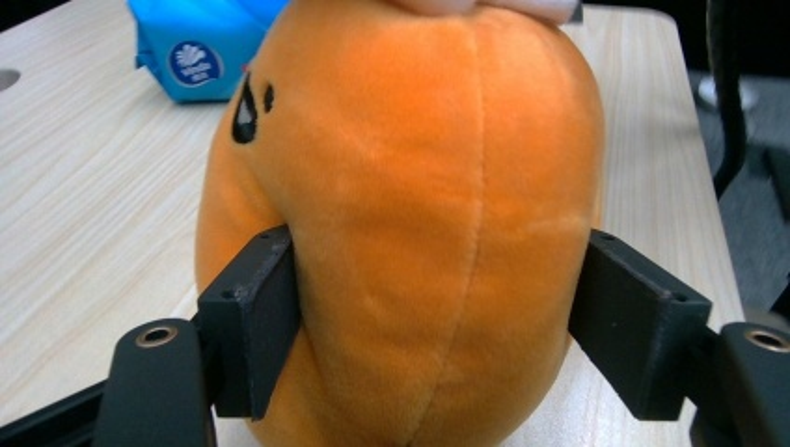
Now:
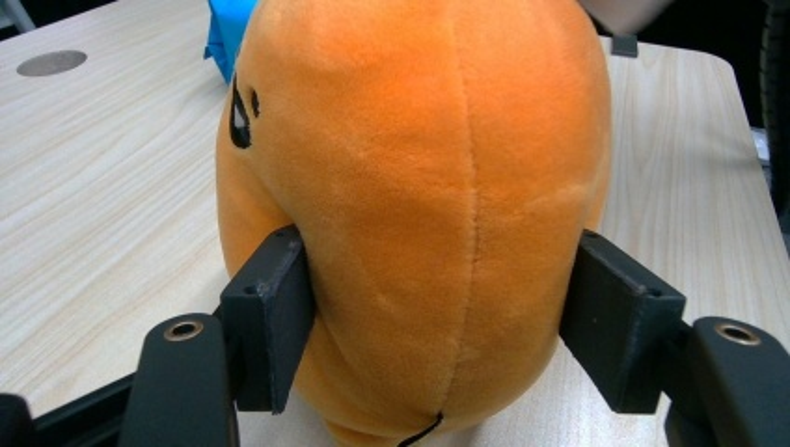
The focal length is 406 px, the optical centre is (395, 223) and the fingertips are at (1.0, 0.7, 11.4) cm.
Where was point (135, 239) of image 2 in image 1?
[77, 263]
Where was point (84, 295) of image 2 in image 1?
[27, 326]
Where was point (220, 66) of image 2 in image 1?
[156, 74]
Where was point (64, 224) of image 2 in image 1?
[4, 255]
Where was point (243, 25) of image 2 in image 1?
[168, 31]
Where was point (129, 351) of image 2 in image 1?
[74, 378]
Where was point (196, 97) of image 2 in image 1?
[136, 109]
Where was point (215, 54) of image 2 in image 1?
[147, 63]
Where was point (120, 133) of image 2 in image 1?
[59, 153]
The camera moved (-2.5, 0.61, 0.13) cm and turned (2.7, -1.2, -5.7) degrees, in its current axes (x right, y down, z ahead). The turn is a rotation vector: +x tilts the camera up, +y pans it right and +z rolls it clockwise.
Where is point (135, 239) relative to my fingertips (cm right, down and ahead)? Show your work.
In image 1: (77, 263)
Lens distortion: small
Corrected for the turn = (77, 263) rotated by (-2.7, 1.2, 5.7) degrees = (86, 251)
Shift in x = 86 - 135 = -49 px
Pixels from centre = 86 - 395 = -309 px
Depth = (focal length × move right - pixels from centre × move ahead) / shift = (406 × (-2.5) - (-309) × 0.13) / (-49) = (-1015 - (-40.17)) / (-49) = -974.83 / (-49) = 19.9 cm
Right of the camera = (x - centre x) × depth / focal length = (135 - 395) × 19.9 / 406 = -12.7 cm
Down from the camera = (y - centre y) × depth / focal length = (239 - 223) × 19.9 / 406 = 0.8 cm
From the fingertips = (right, down, depth) - fingertips = (-12.7, 0.8, 19.9) - (1.0, 0.7, 11.4) = (-13.7, 0.1, 8.5) cm
Between the fingers? no
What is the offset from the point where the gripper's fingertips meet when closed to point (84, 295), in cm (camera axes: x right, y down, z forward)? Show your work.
In image 1: (27, 326)
Lens distortion: small
Corrected for the turn = (27, 326) rotated by (-2.7, 1.2, 5.7) degrees = (29, 308)
Shift in x = 29 - 84 = -55 px
Pixels from centre = 29 - 395 = -366 px
Depth = (focal length × move right - pixels from centre × move ahead) / shift = (406 × (-2.5) - (-366) × 0.13) / (-55) = (-1015 - (-47.58)) / (-55) = -967.42 / (-55) = 17.6 cm
Right of the camera ≈ -13.6 cm
Down from the camera ≈ 3.2 cm
From the fingertips = (right, down, depth) - fingertips = (-13.6, 3.2, 17.6) - (1.0, 0.7, 11.4) = (-14.6, 2.5, 6.2) cm
Between the fingers? no
